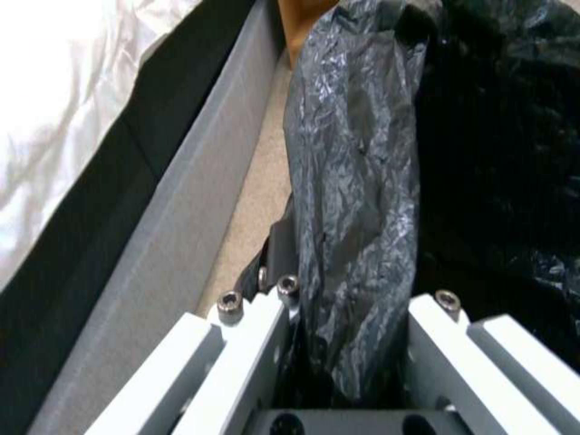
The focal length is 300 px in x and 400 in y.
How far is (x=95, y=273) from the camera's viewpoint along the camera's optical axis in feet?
1.364

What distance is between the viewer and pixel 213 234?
0.650 metres

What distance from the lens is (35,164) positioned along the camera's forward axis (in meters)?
0.293

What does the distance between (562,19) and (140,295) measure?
51.4 centimetres

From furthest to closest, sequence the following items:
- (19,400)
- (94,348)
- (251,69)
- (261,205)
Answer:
(251,69), (261,205), (94,348), (19,400)

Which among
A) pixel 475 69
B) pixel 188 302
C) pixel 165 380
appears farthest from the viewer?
pixel 188 302

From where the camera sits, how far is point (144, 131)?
515 millimetres

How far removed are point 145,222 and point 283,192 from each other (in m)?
0.329

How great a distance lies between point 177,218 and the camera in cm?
54.4

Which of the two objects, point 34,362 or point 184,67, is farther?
point 184,67

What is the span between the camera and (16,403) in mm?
320

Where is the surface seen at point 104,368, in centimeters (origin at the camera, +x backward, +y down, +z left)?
(-40.3, 15.5, 25.6)

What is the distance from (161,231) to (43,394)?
8.80 inches

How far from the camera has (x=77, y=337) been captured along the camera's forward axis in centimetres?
38.7

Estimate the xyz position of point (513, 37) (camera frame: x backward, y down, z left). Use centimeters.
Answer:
(-14.9, -6.9, -11.3)

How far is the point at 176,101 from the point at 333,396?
60.9 centimetres

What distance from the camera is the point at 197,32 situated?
2.229 ft

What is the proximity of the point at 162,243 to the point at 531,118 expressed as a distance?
0.500 m

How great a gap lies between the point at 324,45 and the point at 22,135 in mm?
317

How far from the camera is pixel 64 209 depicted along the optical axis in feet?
1.222

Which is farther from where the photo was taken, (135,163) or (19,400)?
(135,163)

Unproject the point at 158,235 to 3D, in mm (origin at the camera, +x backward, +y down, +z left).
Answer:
(-500, 22, 224)

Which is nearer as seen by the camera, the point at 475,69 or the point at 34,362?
the point at 475,69
